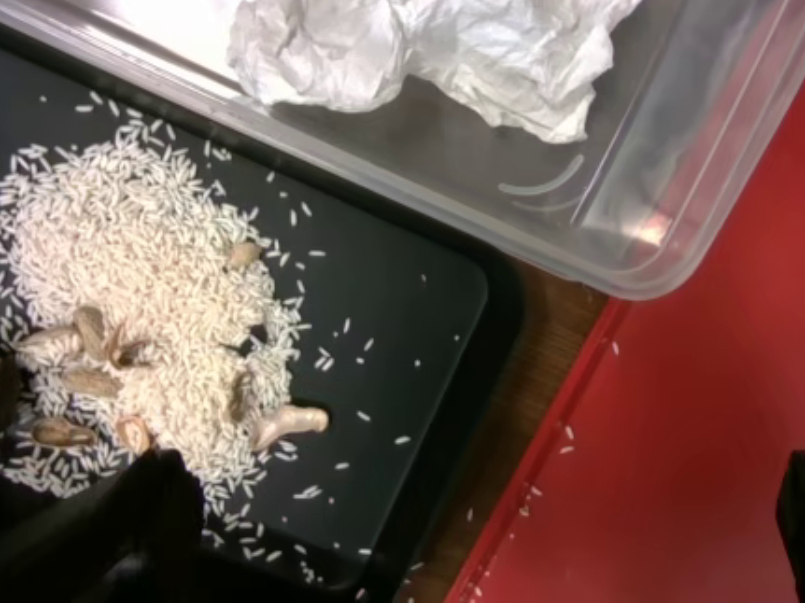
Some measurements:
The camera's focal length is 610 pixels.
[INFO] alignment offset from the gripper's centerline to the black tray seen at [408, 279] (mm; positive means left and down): 35, 47
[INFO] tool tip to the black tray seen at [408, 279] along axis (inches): 6
